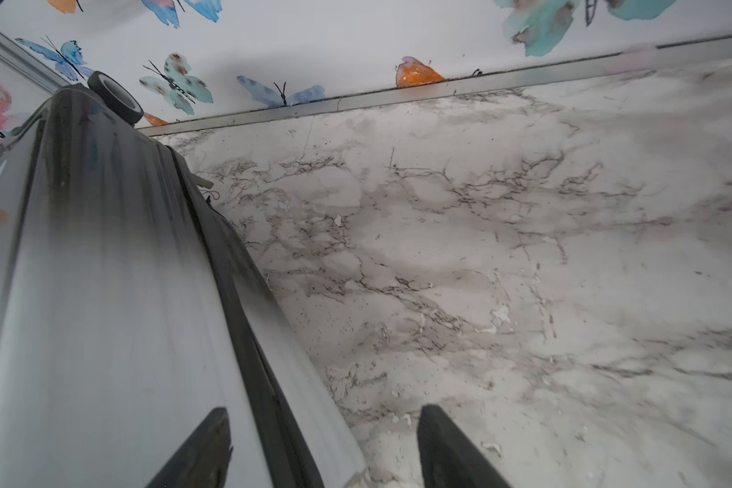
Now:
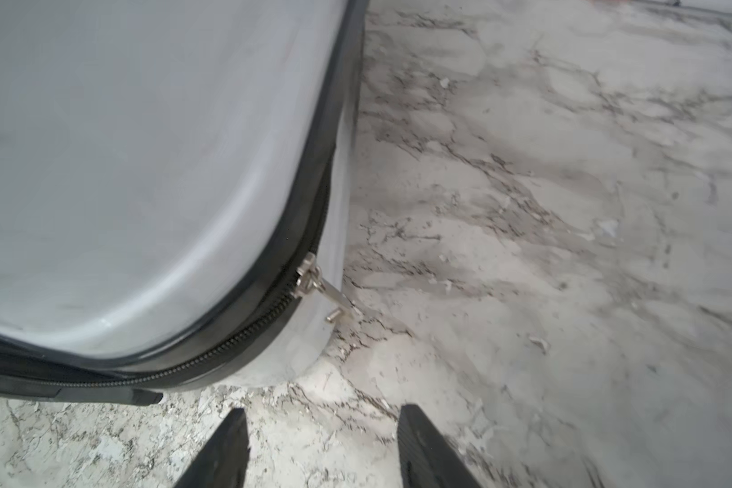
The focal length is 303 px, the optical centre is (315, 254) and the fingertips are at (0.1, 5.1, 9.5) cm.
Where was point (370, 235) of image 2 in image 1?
[334, 393]
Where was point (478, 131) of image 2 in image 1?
[378, 258]
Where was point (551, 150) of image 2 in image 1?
[437, 257]
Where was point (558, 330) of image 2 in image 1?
[502, 429]
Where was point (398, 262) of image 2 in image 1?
[363, 411]
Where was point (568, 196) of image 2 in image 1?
[464, 296]
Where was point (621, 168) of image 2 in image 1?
[492, 254]
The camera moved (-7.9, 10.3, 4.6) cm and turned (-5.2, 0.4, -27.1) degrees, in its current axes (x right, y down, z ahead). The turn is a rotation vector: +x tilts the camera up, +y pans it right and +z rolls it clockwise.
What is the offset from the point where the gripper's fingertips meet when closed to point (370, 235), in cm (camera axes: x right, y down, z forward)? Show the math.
In image 1: (334, 393)
Lens distortion: small, but non-square pixels can throw off triangulation
Depth: about 24.2 cm
Right of the camera = (x - centre x) * depth / focal length = (370 - 315) * 24.2 / 303 = 4.4 cm
Down from the camera = (y - centre y) * depth / focal length = (235 - 254) * 24.2 / 303 = -1.5 cm
From the fingertips = (right, down, depth) - fingertips = (4.4, -1.5, 24.2) - (0.1, 5.1, 9.5) = (4.3, -6.6, 14.7) cm
Between the fingers? no
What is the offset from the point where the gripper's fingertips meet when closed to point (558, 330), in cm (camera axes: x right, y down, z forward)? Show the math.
In image 1: (502, 429)
Lens distortion: small
Without the rotation = (502, 429) rotated by (5.2, -0.4, 27.1) degrees = (401, 455)
Disparity in x = 401 - 558 = -157 px
Pixels from centre = 401 - 315 = 86 px
Depth = (focal length * move right - pixels from centre * move ahead) / disparity = (303 * (-7.9) - 86 * 4.6) / (-157) = (-2393.7 - 395.6) / (-157) = -2789.3 / (-157) = 17.8 cm
Right of the camera: about 14.3 cm
Down from the camera: about 4.2 cm
From the fingertips = (right, down, depth) - fingertips = (14.3, 4.2, 17.8) - (0.1, 5.1, 9.5) = (14.2, -0.9, 8.3) cm
Between the fingers? no
